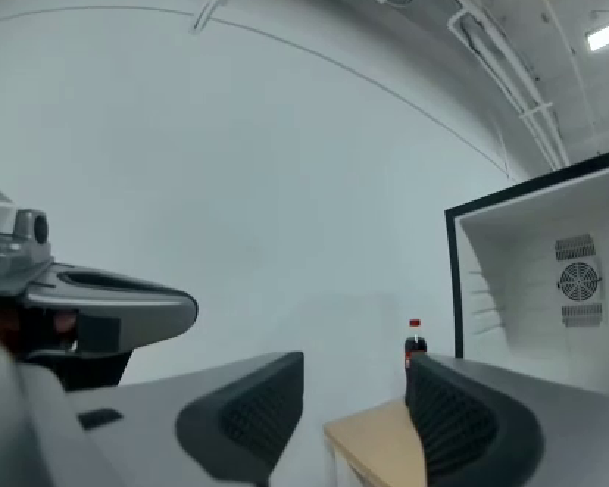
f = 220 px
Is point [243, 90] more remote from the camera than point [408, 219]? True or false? false
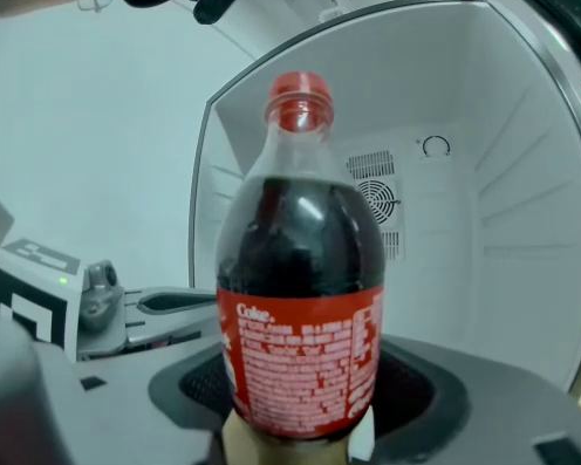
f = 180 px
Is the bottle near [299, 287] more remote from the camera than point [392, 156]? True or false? false
